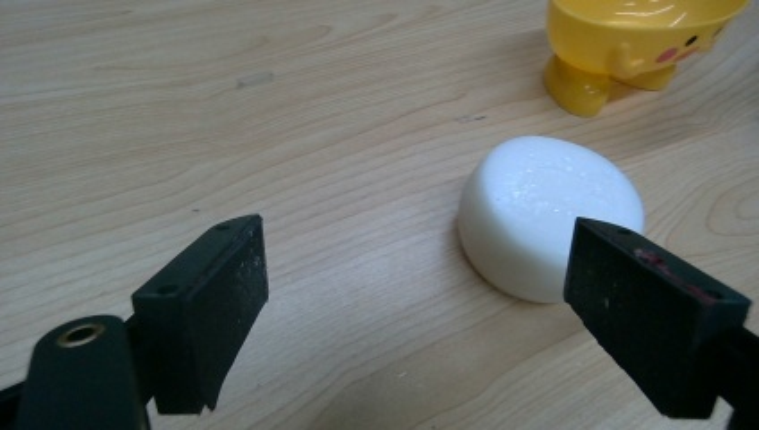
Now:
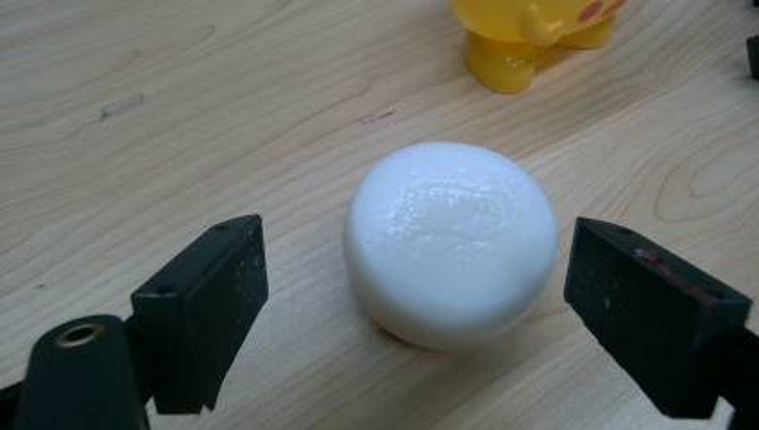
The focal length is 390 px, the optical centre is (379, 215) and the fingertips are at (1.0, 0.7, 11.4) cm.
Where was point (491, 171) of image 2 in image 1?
[591, 163]
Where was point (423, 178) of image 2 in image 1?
[538, 160]
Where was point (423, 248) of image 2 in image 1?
[541, 209]
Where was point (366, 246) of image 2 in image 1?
[495, 202]
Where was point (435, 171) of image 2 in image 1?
[548, 156]
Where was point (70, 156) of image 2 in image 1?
[214, 113]
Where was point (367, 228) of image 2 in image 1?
[496, 189]
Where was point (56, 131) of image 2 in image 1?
[201, 92]
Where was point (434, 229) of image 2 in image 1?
[549, 197]
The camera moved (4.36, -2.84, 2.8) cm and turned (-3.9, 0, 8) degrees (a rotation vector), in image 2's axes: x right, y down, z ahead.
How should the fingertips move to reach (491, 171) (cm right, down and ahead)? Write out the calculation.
Same point in image 1: (591, 163)
Lens distortion: small
Without the rotation = (591, 163) rotated by (3.9, 0, -8) degrees = (583, 106)
Disparity in x = 583 - 491 = 92 px
Pixels from centre = 583 - 379 = 204 px
Depth = (focal length · move right - pixels from centre · move ahead) / disparity = (390 · 4.36 - 204 · 2.8) / 92 = (1700.4 - 571.2) / 92 = 1129.2 / 92 = 12.3 cm
Right of the camera = (x - centre x) · depth / focal length = (491 - 379) · 12.3 / 390 = 3.5 cm
Down from the camera = (y - centre y) · depth / focal length = (171 - 215) · 12.3 / 390 = -1.4 cm
From the fingertips = (right, down, depth) - fingertips = (3.5, -1.4, 12.3) - (1.0, 0.7, 11.4) = (2.5, -2.1, 0.9) cm
Between the fingers? no
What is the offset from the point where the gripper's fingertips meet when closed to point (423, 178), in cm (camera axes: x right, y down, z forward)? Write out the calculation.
Same point in image 1: (538, 160)
Lens distortion: small
Without the rotation = (538, 160) rotated by (3.9, 0, -8) degrees = (529, 111)
Disparity in x = 529 - 423 = 106 px
Pixels from centre = 529 - 379 = 150 px
Depth = (focal length · move right - pixels from centre · move ahead) / disparity = (390 · 4.36 - 150 · 2.8) / 106 = (1700.4 - 420) / 106 = 1280.4 / 106 = 12.1 cm
Right of the camera = (x - centre x) · depth / focal length = (423 - 379) · 12.1 / 390 = 1.4 cm
Down from the camera = (y - centre y) · depth / focal length = (178 - 215) · 12.1 / 390 = -1.1 cm
From the fingertips = (right, down, depth) - fingertips = (1.4, -1.1, 12.1) - (1.0, 0.7, 11.4) = (0.4, -1.8, 0.7) cm
Between the fingers? maybe
